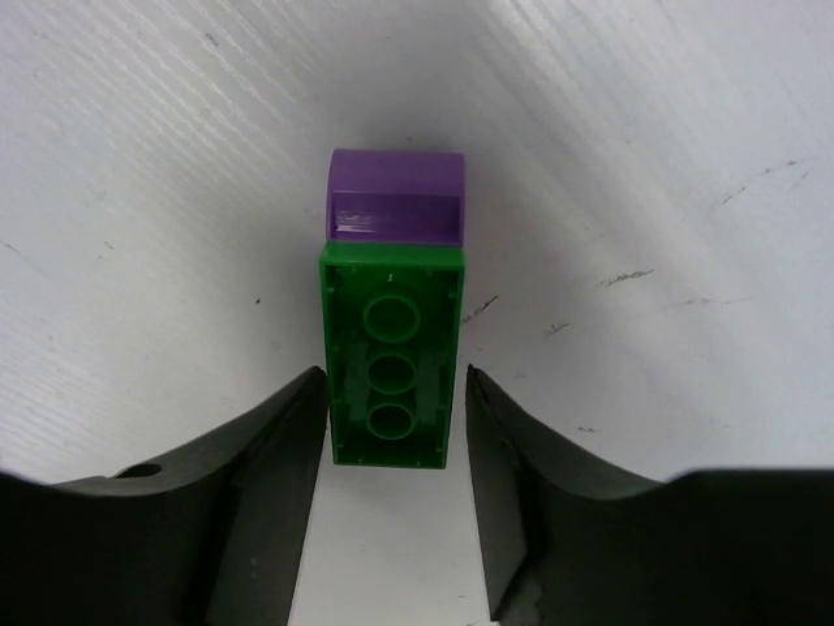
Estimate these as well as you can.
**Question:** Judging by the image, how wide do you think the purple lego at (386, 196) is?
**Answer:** Approximately 31 mm.

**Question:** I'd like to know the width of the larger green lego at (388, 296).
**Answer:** Probably around 31 mm.

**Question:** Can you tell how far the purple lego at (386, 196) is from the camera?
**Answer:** Its depth is about 115 mm.

